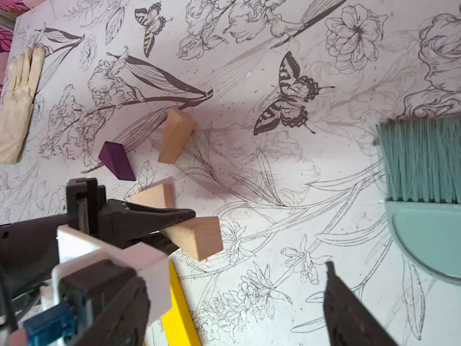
After turning the picture upside down, would the yellow bar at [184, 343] end up nearer the bottom edge than the small beige block at [179, 125]?
no
Cropping slivers off the image's upper edge, which object is lost sooner, the small beige block at [179, 125] or the yellow bar?
the small beige block
